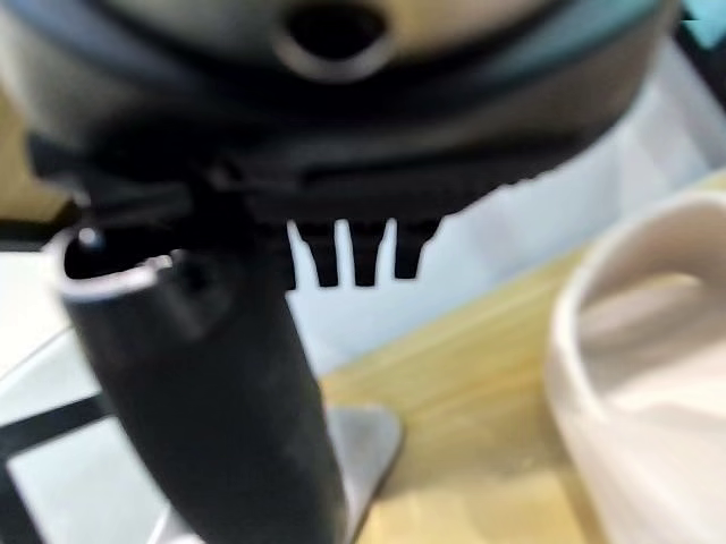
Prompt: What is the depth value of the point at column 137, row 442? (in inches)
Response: The point at column 137, row 442 sits about 2.8 inches away.

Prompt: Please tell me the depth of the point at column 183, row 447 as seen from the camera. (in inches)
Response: Depth: 2.8 inches.

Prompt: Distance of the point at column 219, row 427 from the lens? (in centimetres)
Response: It's roughly 7.3 centimetres from the lens.

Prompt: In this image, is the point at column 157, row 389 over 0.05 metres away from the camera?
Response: Yes

